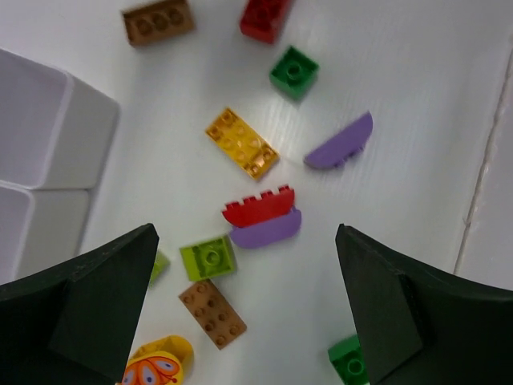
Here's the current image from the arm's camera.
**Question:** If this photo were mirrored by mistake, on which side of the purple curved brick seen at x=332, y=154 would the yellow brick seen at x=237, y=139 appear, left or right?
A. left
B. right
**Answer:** B. right

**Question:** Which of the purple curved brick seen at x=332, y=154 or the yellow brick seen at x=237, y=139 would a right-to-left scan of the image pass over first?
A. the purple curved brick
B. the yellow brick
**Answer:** A. the purple curved brick

